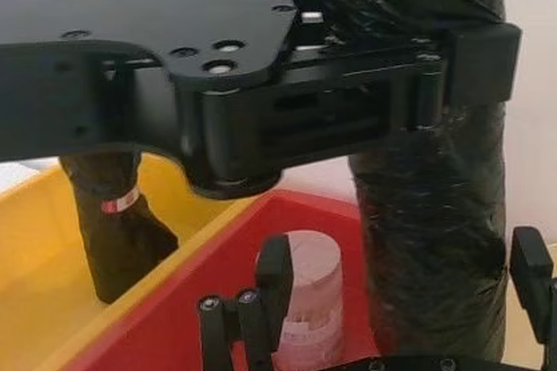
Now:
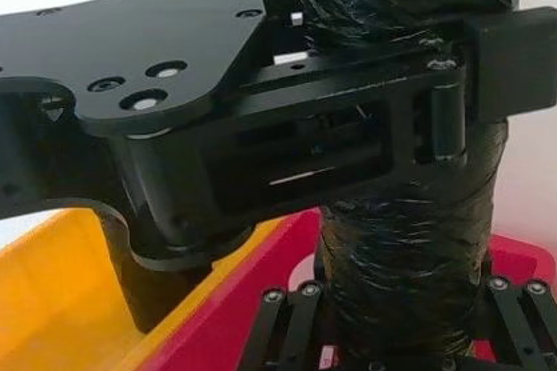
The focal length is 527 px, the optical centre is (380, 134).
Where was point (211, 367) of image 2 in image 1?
[172, 335]
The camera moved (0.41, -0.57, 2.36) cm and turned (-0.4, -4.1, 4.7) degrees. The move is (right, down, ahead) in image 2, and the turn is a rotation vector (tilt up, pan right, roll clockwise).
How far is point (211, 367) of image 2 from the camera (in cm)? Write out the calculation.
Same point in image 1: (172, 335)
Lens distortion: small
With the camera's turn undone = (172, 335) rotated by (0.4, 4.1, -4.7) degrees = (231, 340)
Shift in y = 340 − 367 = -27 px
Pixels from centre = 340 − 134 = 206 px
Depth = (focal length × move down − pixels from centre × move ahead) / shift = (527 × (-0.57) − 206 × 2.36) / (-27) = (-300.39 − 486.16) / (-27) = -786.55 / (-27) = 29.1 cm
